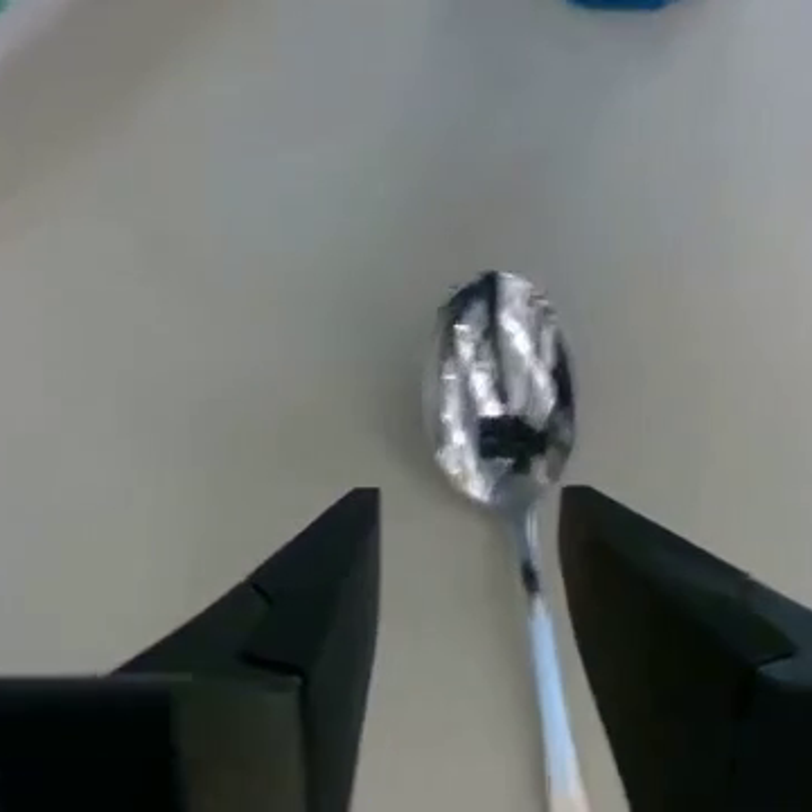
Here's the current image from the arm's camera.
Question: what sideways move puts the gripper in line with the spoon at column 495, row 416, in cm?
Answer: 0.6 to the right

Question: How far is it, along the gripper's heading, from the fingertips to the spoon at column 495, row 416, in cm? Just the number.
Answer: 5.6

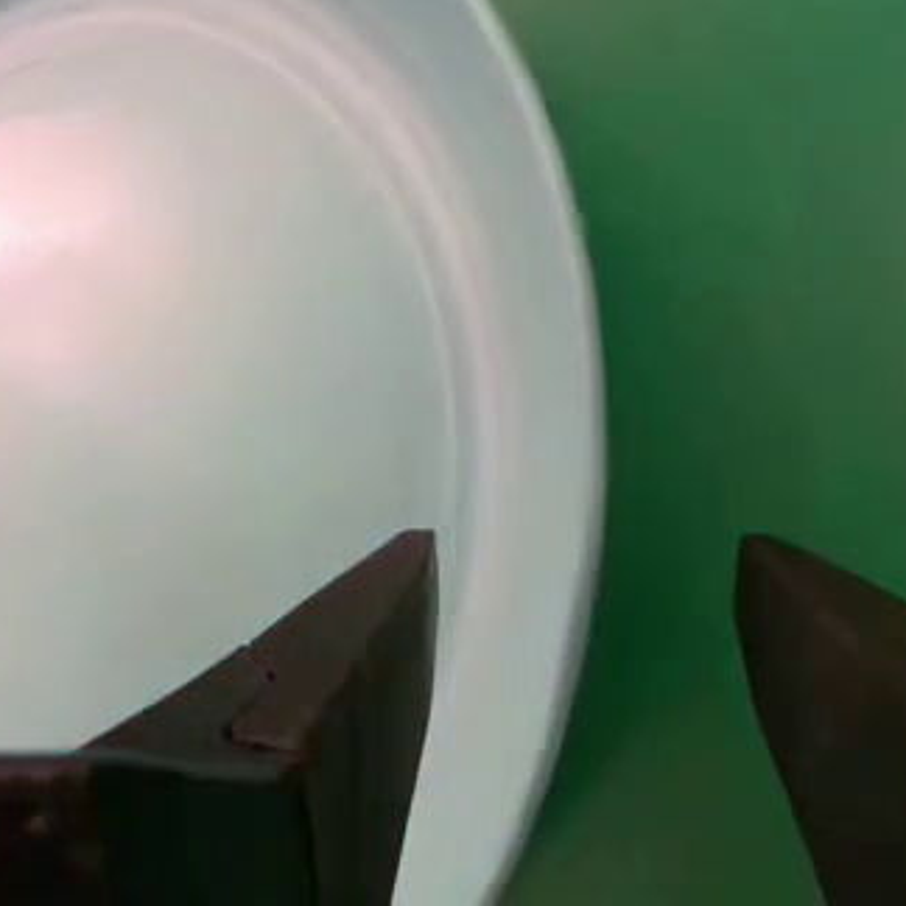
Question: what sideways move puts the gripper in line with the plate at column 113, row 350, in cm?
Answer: 9.0 to the left

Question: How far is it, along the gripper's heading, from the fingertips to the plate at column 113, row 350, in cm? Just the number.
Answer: 8.0

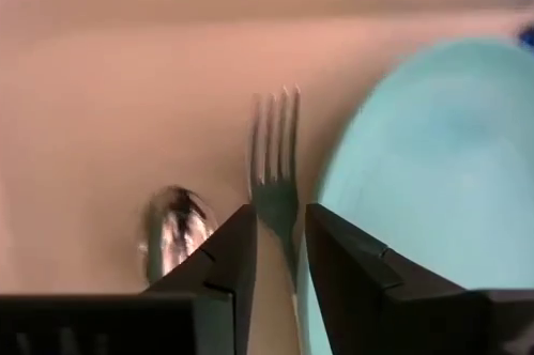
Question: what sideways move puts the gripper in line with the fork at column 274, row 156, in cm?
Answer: 0.2 to the left

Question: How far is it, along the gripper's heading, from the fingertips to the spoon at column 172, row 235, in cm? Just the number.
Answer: 2.1

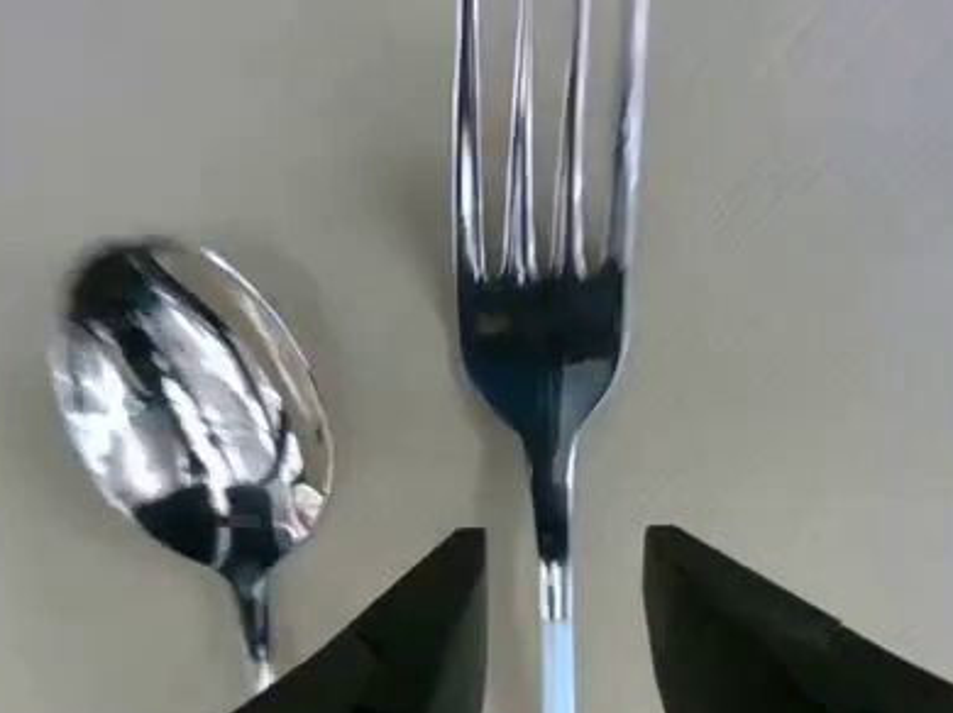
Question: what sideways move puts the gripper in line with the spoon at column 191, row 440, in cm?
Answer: 5.3 to the left

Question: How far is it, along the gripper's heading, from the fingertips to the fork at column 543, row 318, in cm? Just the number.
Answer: 1.7

